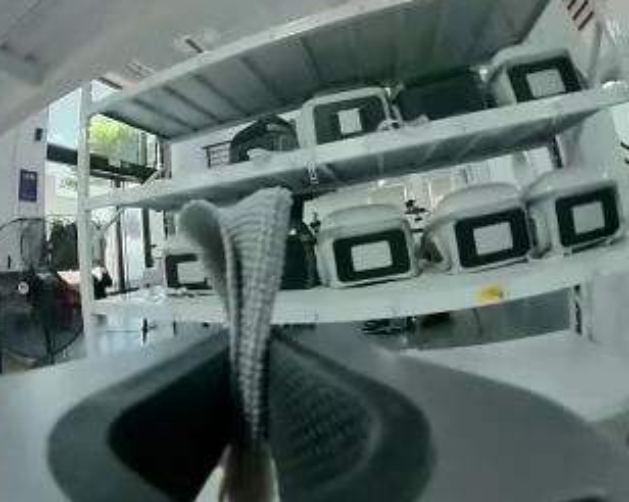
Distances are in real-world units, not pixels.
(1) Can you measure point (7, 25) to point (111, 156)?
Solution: Around 3.95 metres
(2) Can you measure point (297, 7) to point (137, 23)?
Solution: Around 1.14 metres
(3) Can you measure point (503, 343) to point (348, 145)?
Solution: Around 1.15 metres
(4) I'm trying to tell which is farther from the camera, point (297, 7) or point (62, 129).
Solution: Point (62, 129)
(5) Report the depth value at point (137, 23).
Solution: Around 1.50 metres
